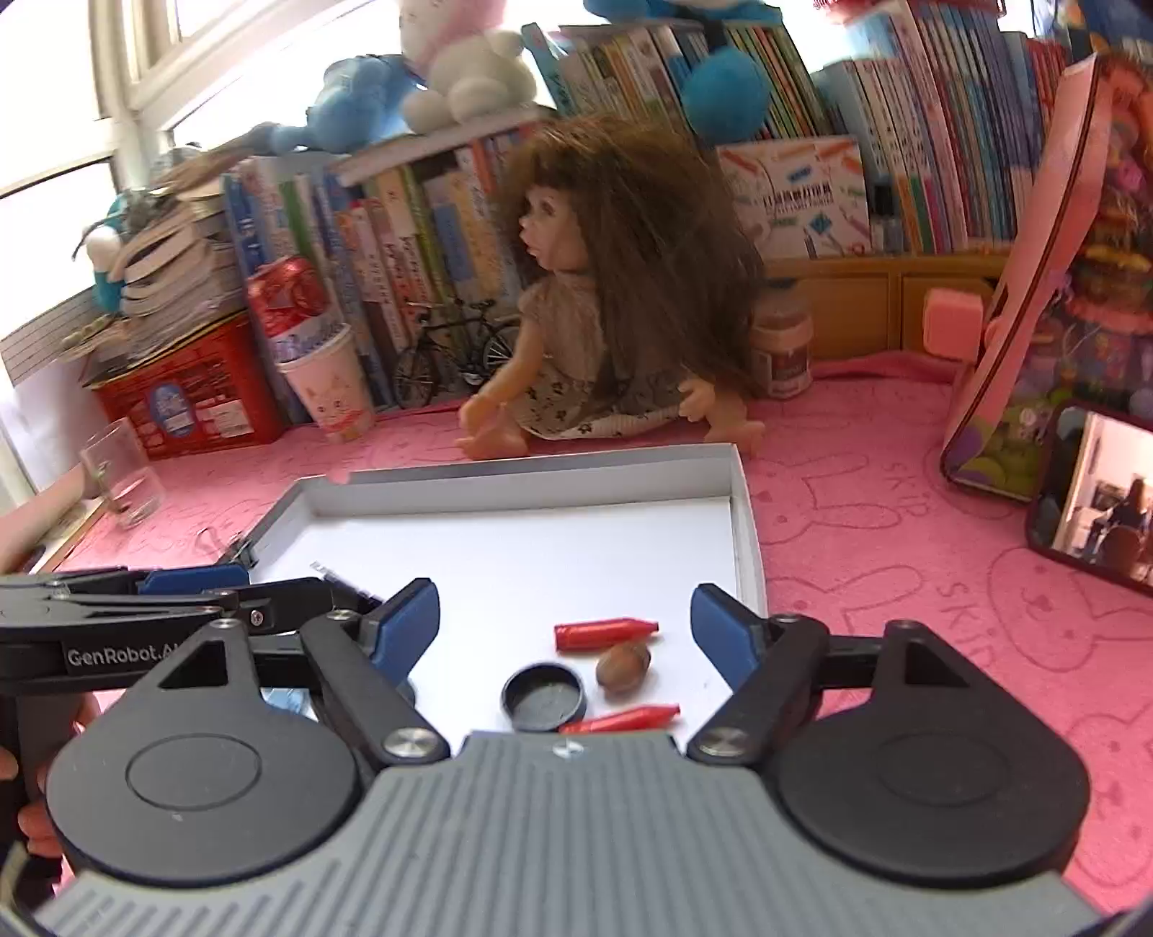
<question>The pink cloth at <866, 538> and the red crayon-like stick at <642, 717>: which is further from the camera?</question>
<answer>Probably the pink cloth.</answer>
<question>is the brown nut over 4 cm wide
(yes/no)</question>
<answer>no</answer>
<question>Which is closer to the camera if you compare the shallow white box tray and the brown nut?</question>
<answer>The brown nut.</answer>
